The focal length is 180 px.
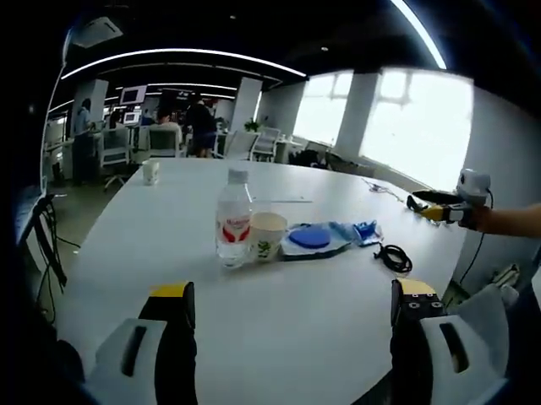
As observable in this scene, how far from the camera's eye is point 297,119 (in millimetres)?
4340

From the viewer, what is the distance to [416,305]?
6.5cm

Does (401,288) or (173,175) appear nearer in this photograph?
(401,288)

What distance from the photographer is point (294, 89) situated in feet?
14.25

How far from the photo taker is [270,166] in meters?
1.10

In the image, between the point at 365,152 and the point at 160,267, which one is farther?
the point at 365,152

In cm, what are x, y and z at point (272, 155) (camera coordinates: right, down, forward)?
(-29.4, -103.6, 345.2)

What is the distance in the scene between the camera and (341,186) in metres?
1.06

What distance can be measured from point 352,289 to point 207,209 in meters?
0.41

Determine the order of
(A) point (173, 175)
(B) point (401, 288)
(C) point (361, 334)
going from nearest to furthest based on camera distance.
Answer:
(B) point (401, 288), (C) point (361, 334), (A) point (173, 175)

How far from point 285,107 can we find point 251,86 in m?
1.34

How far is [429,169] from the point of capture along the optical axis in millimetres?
1812

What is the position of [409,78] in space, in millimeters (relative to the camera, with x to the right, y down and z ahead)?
(1946, -2069, 1760)

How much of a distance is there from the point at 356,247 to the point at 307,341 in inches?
12.37

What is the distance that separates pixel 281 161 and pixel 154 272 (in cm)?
330.8

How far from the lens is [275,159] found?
3539mm

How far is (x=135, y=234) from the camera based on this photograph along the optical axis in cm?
28.6

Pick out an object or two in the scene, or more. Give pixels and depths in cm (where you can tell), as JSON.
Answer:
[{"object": "paper cup", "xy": [267, 236], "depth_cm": 31.0}, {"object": "coiled black cable", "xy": [391, 259]}, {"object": "white table", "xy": [280, 320], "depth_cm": 22.7}, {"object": "clear water bottle", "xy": [232, 221]}, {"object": "small blue packet", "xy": [365, 230], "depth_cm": 50.9}]
